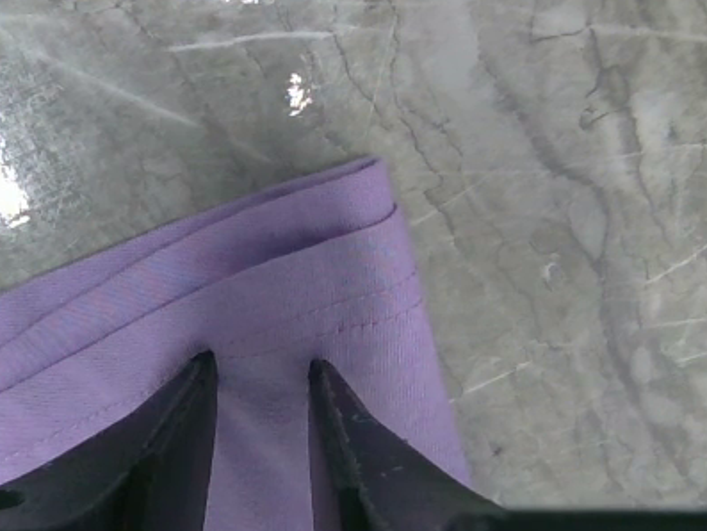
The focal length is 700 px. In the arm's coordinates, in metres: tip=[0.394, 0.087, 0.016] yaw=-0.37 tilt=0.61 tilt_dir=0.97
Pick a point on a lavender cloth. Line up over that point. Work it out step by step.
Lavender cloth: pixel (296, 273)
Spot straight below the gripper: (258, 369)
Gap right in the picture ≈ 0.008 m
Gap up in the picture ≈ 0.021 m
Picture right, in the arm's axes = (cos(yaw), sin(yaw)) = (cos(-0.37), sin(-0.37)) = (0.932, -0.362)
Picture up, in the arm's axes = (-sin(yaw), cos(yaw)) = (0.362, 0.932)
Move = gap right · picture right + gap up · picture up = 0.008 · (0.932, -0.362) + 0.021 · (0.362, 0.932) = (0.015, 0.017) m
Target = tip + move = (0.394, 0.087) + (0.015, 0.017) = (0.409, 0.104) m
Length of the move = √(0.015² + 0.017²) = 0.023 m
Lined up already (within 0.02 m)? 0.023 ≥ 0.02, so no
